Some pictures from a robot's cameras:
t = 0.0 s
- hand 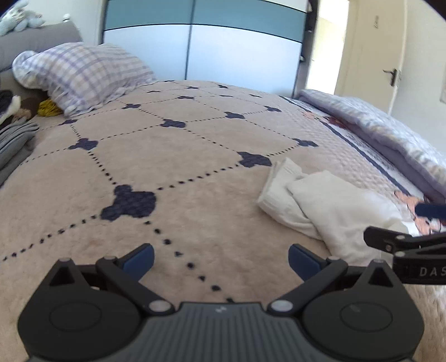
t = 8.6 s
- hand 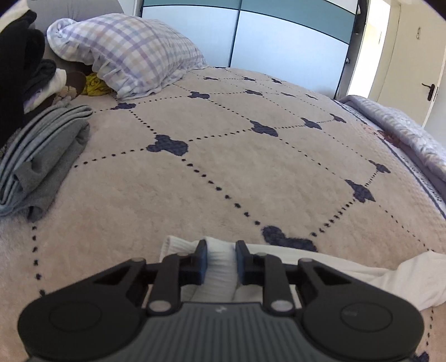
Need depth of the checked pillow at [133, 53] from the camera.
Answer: 41.8 centimetres
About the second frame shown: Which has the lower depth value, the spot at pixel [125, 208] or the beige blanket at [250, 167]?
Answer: The spot at pixel [125, 208]
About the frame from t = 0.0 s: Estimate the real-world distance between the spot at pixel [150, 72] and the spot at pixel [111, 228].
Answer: 107.9 centimetres
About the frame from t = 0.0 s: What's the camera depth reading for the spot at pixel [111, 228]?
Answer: 17.9 centimetres
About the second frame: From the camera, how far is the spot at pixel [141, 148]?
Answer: 28.1 centimetres
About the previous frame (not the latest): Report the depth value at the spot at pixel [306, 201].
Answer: 21.5 centimetres
